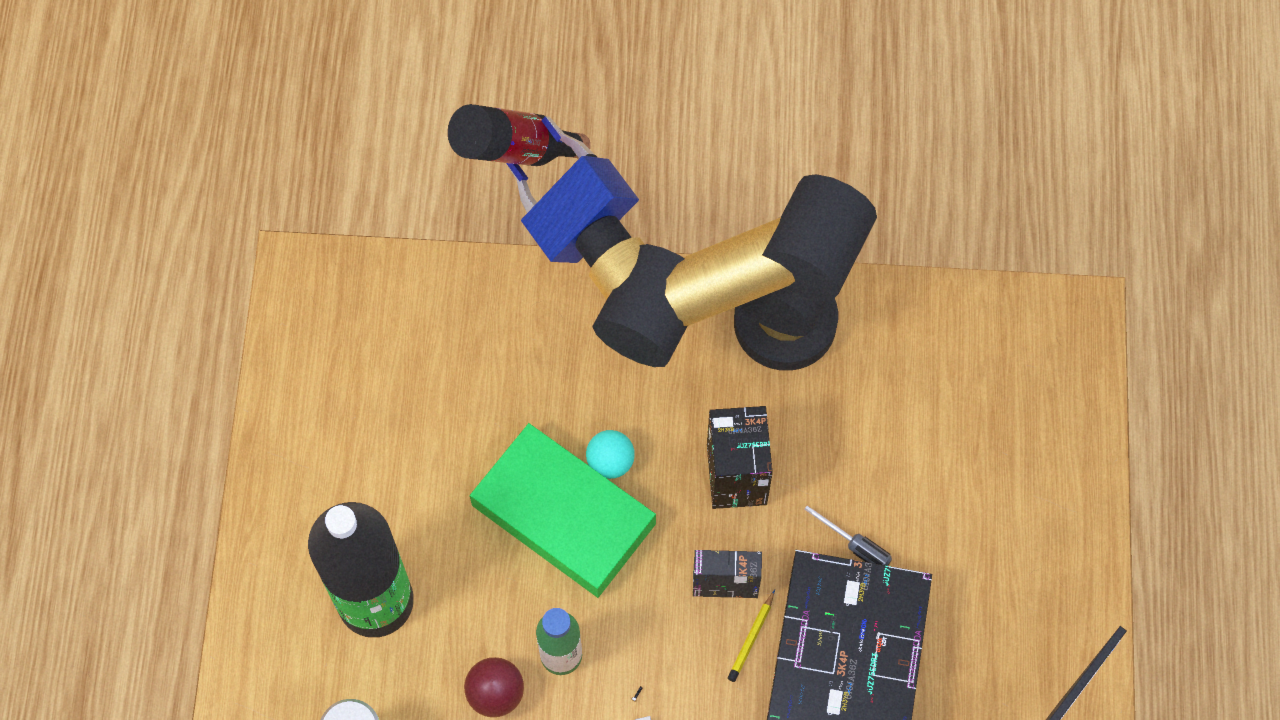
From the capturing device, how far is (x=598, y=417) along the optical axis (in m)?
2.59

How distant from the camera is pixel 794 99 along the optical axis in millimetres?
3492

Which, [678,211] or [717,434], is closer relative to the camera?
[717,434]

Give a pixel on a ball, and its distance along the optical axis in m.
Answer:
(494, 687), 2.401 m

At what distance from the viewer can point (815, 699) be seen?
2402mm

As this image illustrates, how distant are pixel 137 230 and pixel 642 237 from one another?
0.79m

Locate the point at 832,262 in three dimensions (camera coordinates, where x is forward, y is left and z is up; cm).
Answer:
(232.3, -20.5, 10.4)

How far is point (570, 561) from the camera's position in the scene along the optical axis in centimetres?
247.7

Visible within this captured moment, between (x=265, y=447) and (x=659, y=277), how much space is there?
0.54m

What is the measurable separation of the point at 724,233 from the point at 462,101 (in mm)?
477

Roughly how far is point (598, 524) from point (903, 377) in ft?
1.36

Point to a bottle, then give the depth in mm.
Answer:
(559, 642), 2361 mm

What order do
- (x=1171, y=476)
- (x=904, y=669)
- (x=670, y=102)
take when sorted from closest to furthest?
(x=904, y=669), (x=1171, y=476), (x=670, y=102)

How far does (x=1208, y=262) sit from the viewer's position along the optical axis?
11.106 ft

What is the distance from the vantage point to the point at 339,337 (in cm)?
262.4

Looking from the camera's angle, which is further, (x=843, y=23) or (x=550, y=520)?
(x=843, y=23)

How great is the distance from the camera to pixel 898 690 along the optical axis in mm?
2405

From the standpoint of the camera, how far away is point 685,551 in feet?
8.29

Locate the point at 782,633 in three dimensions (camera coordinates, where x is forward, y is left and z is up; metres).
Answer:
(2.429, -0.159, -0.305)
